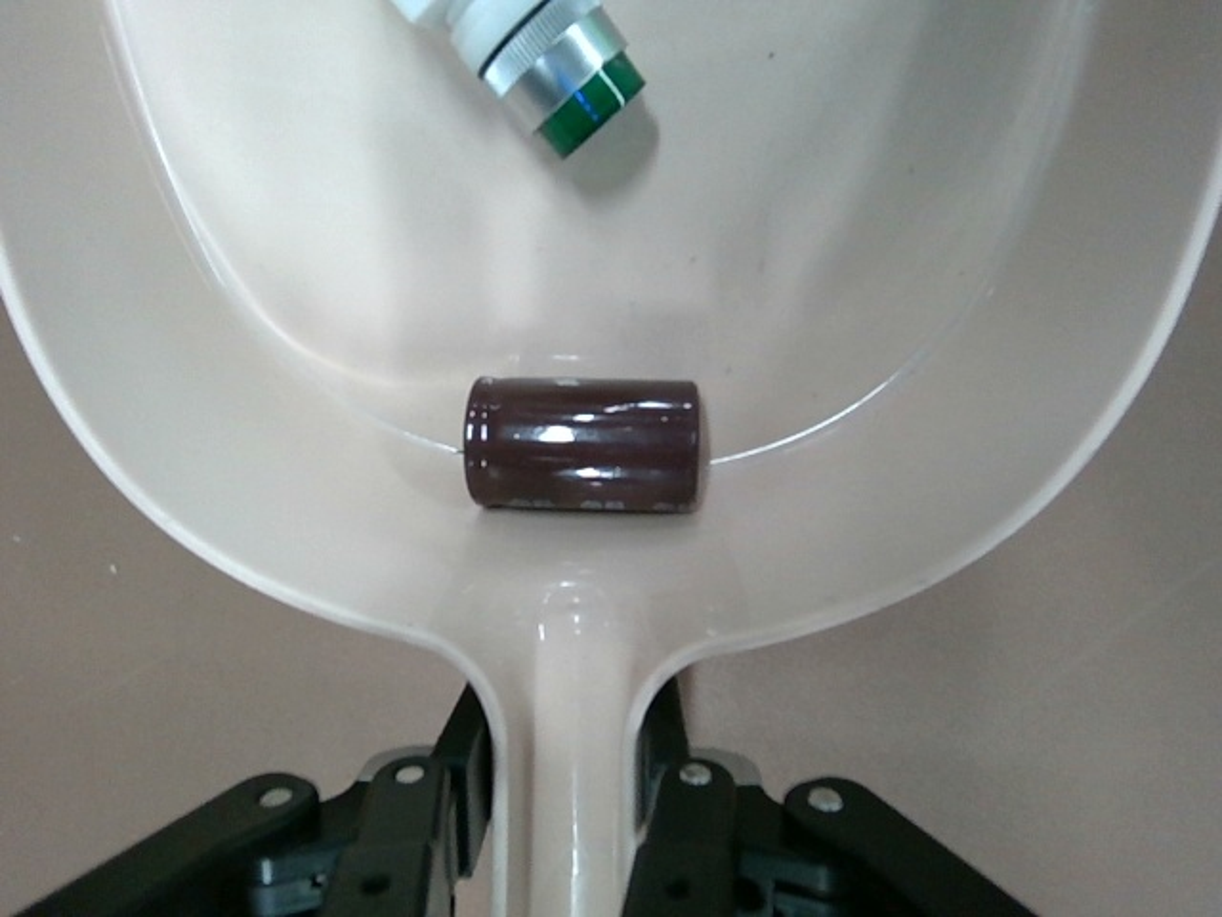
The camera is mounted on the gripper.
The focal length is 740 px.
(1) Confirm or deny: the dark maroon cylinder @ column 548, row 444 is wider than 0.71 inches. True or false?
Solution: True
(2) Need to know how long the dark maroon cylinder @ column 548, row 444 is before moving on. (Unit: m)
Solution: Roughly 0.051 meters at its longest.
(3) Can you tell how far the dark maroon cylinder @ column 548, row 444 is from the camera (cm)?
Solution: It's 15.9 centimeters away.
